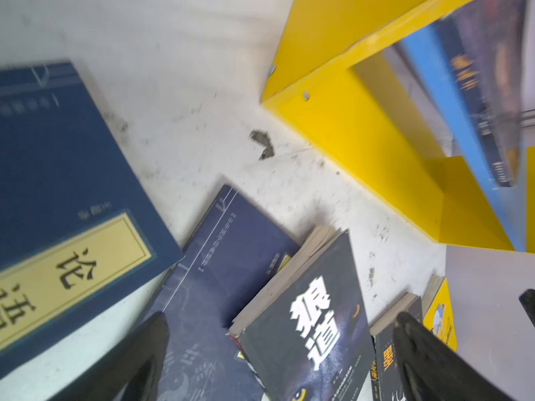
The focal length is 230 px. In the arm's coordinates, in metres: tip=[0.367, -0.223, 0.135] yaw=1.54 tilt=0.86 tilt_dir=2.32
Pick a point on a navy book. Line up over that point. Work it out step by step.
Navy book: pixel (72, 240)
Spot straight below the gripper: (195, 279)
Offset right in the image ≈ -0.071 m
Offset up in the image ≈ 0.032 m
Image right, in the arm's axes = (cos(yaw), sin(yaw)) = (cos(1.54), sin(1.54)) = (0.031, 1.000)
Image up, in the arm's axes = (-sin(yaw), cos(yaw)) = (-1.000, 0.031)
Move = offset right × image right + offset up × image up = -0.071 × (0.031, 1.000) + 0.032 × (-1.000, 0.031) = (-0.034, -0.070) m
Goal = tip + move = (0.367, -0.223) + (-0.034, -0.070) = (0.333, -0.293) m
Length of the move = √((-0.034)² + (-0.070)²) = 0.078 m
Lined up to begin with (within 0.02 m)? 0.078 ≥ 0.02, so no
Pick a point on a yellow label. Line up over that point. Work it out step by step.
Yellow label: pixel (27, 294)
Spot straight below the gripper: (195, 279)
Offset right in the image ≈ -0.085 m
Offset up in the image ≈ 0.008 m, after correcting for the viewing angle (in raw pixels, the point is below the landing spot)
Image right, in the arm's axes = (cos(yaw), sin(yaw)) = (cos(1.54), sin(1.54)) = (0.031, 1.000)
Image up, in the arm's axes = (-sin(yaw), cos(yaw)) = (-1.000, 0.031)
Move = offset right × image right + offset up × image up = -0.085 × (0.031, 1.000) + 0.008 × (-1.000, 0.031) = (-0.011, -0.085) m
Goal = tip + move = (0.367, -0.223) + (-0.011, -0.085) = (0.356, -0.308) m
Length of the move = √((-0.011)² + (-0.085)²) = 0.086 m
Lined up to begin with (within 0.02 m)? 0.086 ≥ 0.02, so no
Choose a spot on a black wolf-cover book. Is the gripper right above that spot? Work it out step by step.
Black wolf-cover book: pixel (308, 348)
Spot straight below the gripper: (195, 279)
Offset right in the image ≈ 0.111 m
Offset up in the image ≈ -0.079 m
Image right, in the arm's axes = (cos(yaw), sin(yaw)) = (cos(1.54), sin(1.54)) = (0.031, 1.000)
Image up, in the arm's axes = (-sin(yaw), cos(yaw)) = (-1.000, 0.031)
Move = offset right × image right + offset up × image up = 0.111 × (0.031, 1.000) + (-0.079) × (-1.000, 0.031) = (0.082, 0.109) m
Goal = tip + move = (0.367, -0.223) + (0.082, 0.109) = (0.449, -0.114) m
Length of the move = √(0.082² + 0.109²) = 0.136 m
Lined up (within 0.02 m)? 0.136 ≥ 0.02, so no
